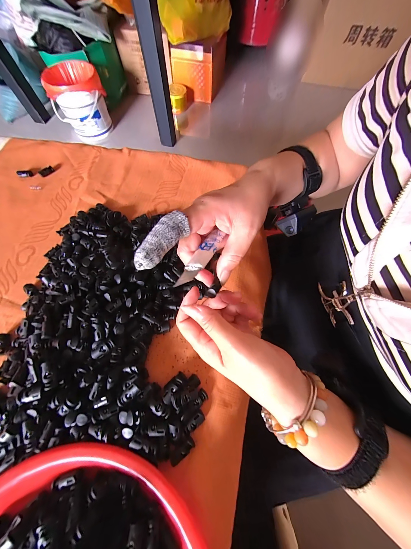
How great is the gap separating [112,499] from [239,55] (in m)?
2.262

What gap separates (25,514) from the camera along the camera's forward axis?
0.175m

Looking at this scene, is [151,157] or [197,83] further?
[197,83]

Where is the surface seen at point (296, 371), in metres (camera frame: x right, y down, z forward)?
(0.085, 0.091, 0.182)

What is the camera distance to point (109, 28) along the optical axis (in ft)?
3.440

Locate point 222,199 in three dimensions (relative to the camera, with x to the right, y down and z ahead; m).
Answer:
(0.016, -0.069, 0.177)

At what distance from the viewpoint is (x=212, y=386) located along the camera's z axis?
0.762 feet

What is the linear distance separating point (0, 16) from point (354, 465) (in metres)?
2.306

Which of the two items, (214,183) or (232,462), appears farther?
(214,183)

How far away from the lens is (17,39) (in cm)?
120.4

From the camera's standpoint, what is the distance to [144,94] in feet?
4.487

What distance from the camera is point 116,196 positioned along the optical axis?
352 mm

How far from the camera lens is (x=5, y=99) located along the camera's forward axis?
116.5cm

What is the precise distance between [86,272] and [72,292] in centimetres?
3.0

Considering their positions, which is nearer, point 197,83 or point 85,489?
point 85,489

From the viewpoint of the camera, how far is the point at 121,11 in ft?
3.296

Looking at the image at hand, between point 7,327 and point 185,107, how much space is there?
1.626 meters

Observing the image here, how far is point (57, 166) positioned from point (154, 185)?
20.3cm

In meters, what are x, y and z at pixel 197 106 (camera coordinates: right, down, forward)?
(-0.056, -1.173, 1.359)

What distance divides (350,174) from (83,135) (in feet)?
4.700

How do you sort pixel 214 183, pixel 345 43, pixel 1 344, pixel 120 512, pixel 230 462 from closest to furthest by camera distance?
pixel 120 512, pixel 230 462, pixel 1 344, pixel 214 183, pixel 345 43

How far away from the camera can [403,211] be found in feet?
0.424

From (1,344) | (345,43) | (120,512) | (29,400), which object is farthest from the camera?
(345,43)
